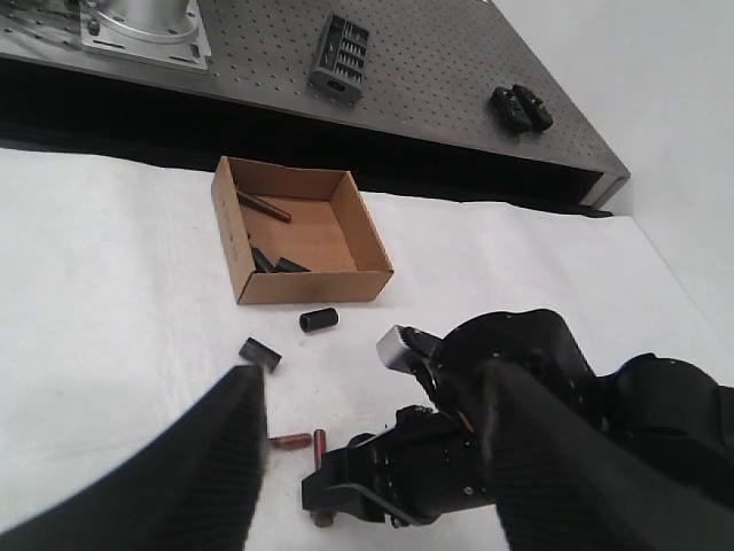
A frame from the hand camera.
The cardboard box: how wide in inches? 6.2
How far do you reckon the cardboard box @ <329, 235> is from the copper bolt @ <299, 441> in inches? 9.7
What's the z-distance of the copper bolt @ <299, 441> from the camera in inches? 17.7
